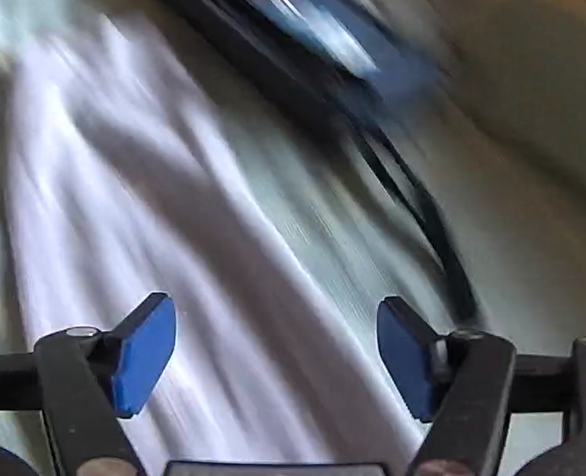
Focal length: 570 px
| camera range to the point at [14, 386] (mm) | 87 |
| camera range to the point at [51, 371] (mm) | 82 |
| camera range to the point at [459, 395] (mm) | 79 |
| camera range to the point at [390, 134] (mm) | 278 |
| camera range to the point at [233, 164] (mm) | 254 |
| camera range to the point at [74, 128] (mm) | 251 |
